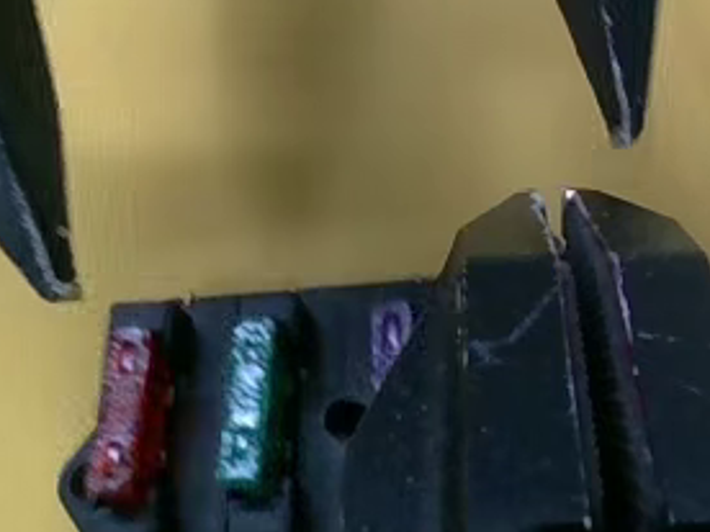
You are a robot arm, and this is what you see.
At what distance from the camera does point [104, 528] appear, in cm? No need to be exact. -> 13 centimetres
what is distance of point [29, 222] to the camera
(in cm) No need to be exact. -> 12 centimetres
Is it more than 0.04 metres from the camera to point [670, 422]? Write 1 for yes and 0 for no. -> 1
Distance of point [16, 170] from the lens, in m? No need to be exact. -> 0.12 metres
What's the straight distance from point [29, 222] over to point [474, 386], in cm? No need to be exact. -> 7 centimetres
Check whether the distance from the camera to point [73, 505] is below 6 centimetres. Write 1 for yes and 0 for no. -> 0
